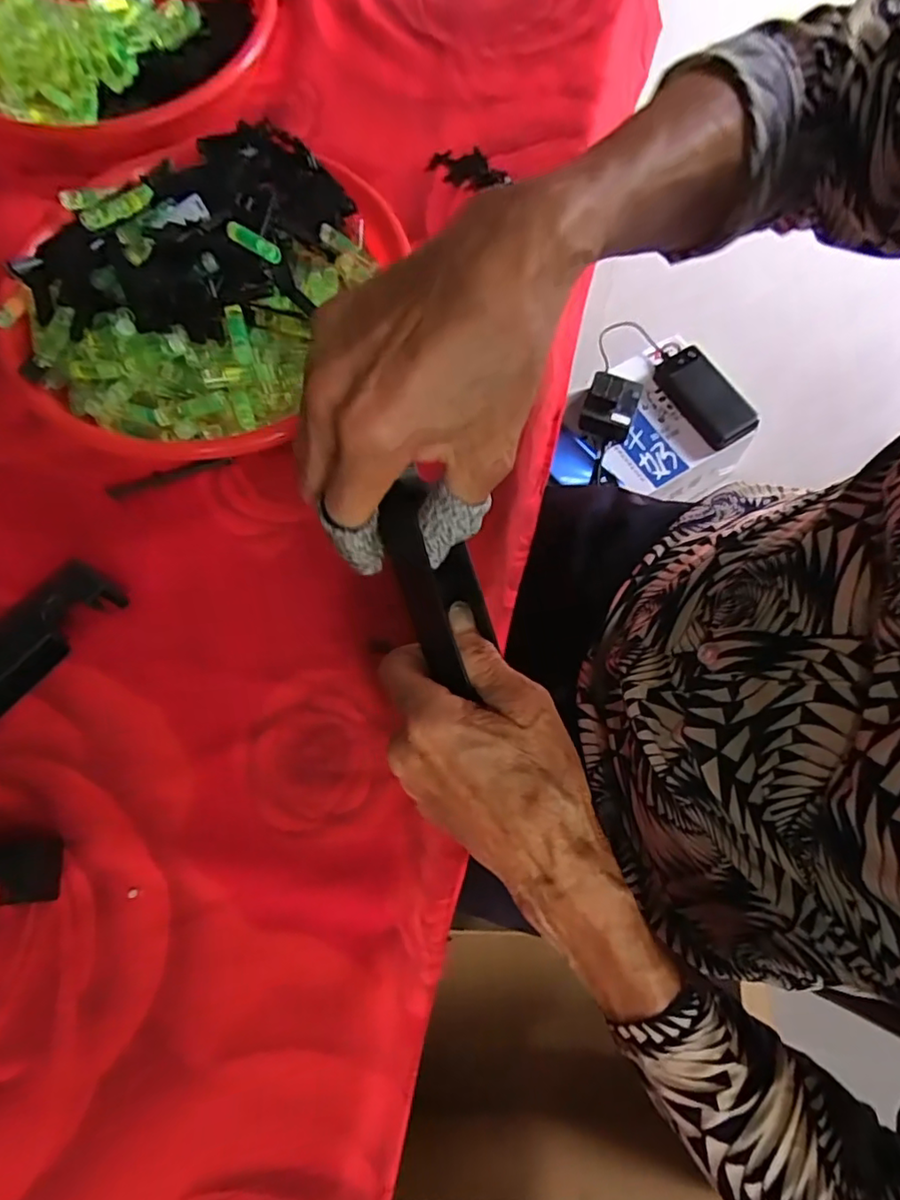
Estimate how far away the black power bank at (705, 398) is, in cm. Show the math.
Endpoints: (661, 349), (741, 439)
Real span ≈ 16.7 cm
Apparent span = sqrt((741 - 661)^2 + (439 - 349)^2) = 120 px
Focal length ≈ 590 px
Depth = focal length * real span / apparent span = 590 * 16.7 / 120 = 82.1 cm
